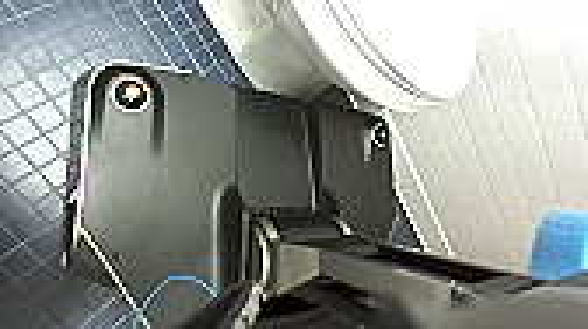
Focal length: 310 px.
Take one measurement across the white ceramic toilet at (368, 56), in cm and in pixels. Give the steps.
Real span: about 56.0 cm
Endpoints: (236, 56), (474, 56)
Span in pixels = 474 - 236 = 238 px
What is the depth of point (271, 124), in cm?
64.4
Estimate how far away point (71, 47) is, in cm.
65.7
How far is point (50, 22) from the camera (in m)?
0.636
